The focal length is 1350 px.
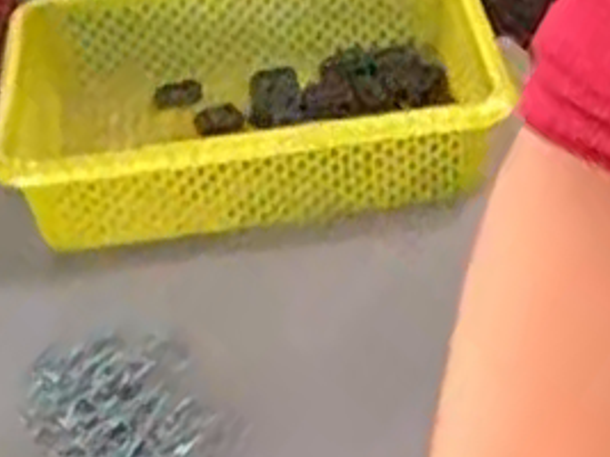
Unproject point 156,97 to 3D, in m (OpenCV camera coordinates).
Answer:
(-0.124, -0.110, 1.131)

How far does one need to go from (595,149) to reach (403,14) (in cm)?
74.5

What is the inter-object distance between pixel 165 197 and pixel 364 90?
0.276 metres

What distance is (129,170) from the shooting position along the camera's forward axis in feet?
2.968

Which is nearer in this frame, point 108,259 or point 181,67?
point 108,259

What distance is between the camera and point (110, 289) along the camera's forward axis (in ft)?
3.111

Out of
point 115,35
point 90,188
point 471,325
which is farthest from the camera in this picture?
point 115,35

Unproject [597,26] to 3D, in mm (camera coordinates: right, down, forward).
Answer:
(88, -61, 406)

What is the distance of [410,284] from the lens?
98.2cm

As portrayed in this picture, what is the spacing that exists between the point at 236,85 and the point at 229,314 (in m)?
0.273

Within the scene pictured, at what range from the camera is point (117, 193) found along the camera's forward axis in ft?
3.006

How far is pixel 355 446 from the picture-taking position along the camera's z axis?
37.26 inches

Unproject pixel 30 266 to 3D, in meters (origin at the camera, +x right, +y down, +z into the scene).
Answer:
(-0.201, 0.028, 0.986)

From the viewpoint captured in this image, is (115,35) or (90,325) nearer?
(90,325)

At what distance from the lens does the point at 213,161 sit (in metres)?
0.910

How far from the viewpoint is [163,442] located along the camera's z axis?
0.807 meters

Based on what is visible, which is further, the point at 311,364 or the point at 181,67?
the point at 181,67

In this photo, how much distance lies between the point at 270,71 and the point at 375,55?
9.0cm

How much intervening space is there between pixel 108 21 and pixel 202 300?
31.2 cm

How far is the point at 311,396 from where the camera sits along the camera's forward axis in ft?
3.073

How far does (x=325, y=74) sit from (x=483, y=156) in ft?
0.702

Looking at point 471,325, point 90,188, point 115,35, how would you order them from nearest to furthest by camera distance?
point 471,325
point 90,188
point 115,35

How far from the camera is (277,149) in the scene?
2.990ft
